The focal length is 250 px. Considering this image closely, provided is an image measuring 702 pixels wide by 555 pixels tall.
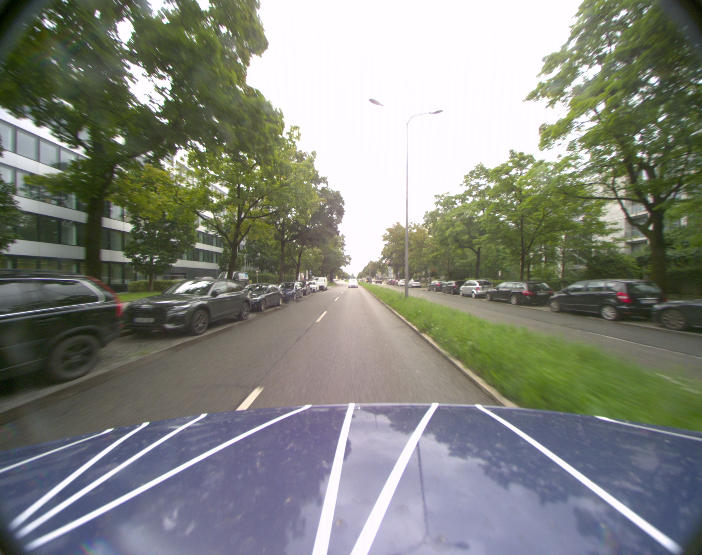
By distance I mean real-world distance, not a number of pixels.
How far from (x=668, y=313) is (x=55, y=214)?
125 ft

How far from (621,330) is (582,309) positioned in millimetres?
2535

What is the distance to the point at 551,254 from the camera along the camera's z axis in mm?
28629

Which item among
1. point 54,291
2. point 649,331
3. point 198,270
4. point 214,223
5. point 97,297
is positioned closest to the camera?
point 54,291

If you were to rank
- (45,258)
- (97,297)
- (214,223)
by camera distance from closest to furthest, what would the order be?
(97,297), (214,223), (45,258)

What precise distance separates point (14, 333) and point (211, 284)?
526 centimetres

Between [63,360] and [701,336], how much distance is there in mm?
15235

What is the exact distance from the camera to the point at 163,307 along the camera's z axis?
21.7 ft

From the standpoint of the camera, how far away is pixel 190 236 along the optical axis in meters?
28.0

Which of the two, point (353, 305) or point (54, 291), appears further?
point (353, 305)

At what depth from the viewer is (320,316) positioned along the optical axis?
1124 cm

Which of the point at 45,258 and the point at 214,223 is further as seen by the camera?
the point at 45,258

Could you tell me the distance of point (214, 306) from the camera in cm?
793

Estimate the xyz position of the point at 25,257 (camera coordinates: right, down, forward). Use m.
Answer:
(-24.94, -1.76, 18.83)

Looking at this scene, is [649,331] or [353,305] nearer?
[649,331]

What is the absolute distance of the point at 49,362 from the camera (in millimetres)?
3697

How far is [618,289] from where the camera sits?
30.5 feet

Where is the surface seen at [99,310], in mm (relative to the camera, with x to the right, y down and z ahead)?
(-4728, 555, 4602)

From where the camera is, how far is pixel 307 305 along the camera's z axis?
16.1 m

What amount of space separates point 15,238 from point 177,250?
11.6m

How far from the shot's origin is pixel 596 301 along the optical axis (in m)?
9.94

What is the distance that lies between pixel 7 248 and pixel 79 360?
19.5 meters

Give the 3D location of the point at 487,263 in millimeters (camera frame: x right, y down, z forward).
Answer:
(23424, -2970, 42744)
